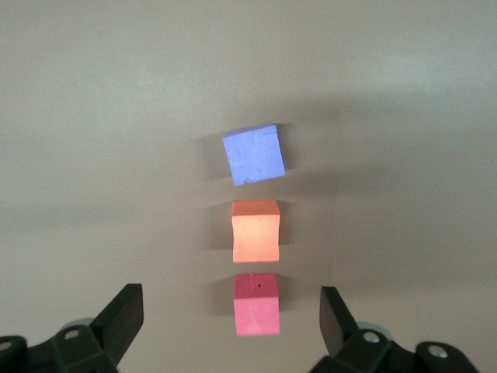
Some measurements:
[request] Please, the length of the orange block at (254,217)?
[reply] 81 millimeters
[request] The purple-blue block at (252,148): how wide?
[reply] 61 millimeters
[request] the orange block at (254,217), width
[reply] 56 millimeters
